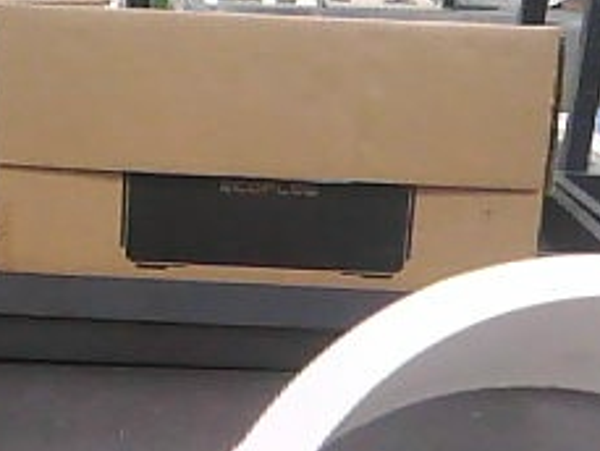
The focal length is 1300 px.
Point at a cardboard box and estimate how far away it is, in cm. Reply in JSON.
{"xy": [224, 148], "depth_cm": 107.1}
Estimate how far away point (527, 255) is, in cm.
107.4
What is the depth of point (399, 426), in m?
1.01
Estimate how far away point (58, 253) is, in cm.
110.4
